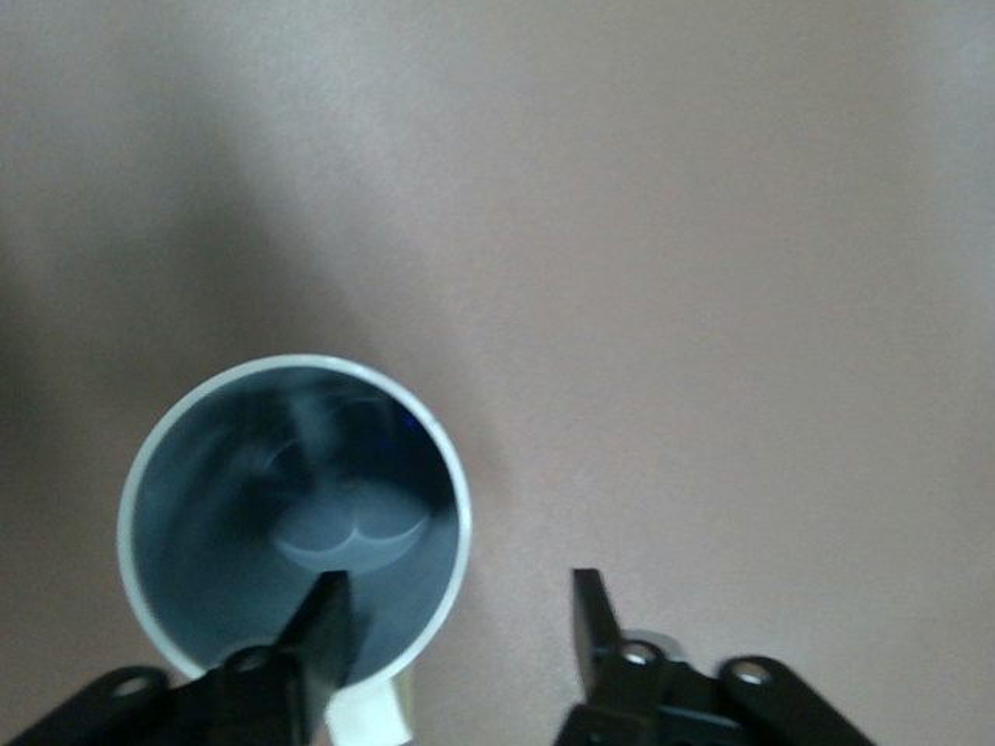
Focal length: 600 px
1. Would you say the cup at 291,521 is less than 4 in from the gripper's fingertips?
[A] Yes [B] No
[A]
